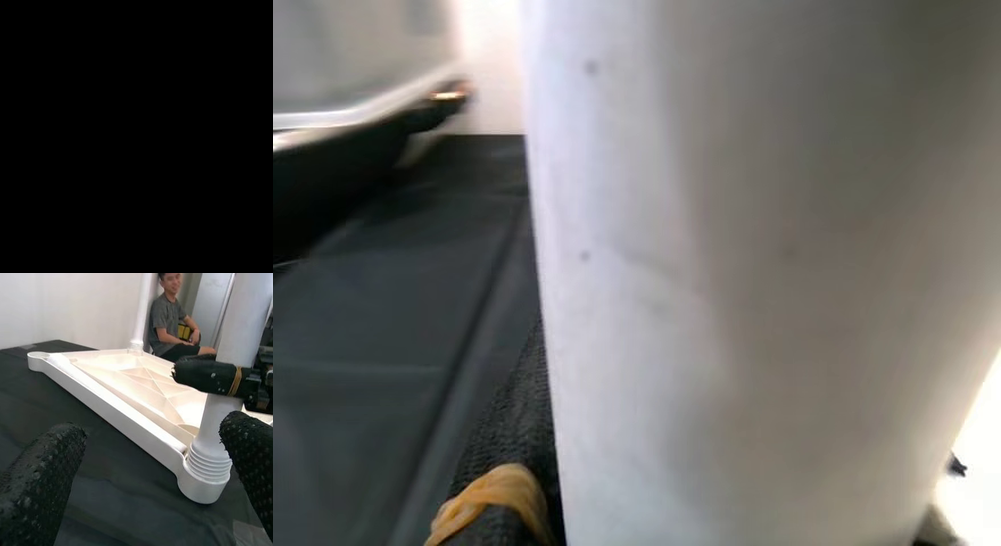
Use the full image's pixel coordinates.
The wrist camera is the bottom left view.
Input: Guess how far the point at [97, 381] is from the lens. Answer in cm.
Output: About 49.0 cm.
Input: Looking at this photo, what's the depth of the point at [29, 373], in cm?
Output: About 56.2 cm.
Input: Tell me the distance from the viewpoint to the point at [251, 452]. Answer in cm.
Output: About 8.0 cm.
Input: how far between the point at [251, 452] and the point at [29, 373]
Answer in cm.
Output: About 57.6 cm.
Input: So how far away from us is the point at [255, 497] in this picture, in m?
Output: About 0.077 m.
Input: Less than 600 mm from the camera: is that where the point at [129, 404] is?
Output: Yes.
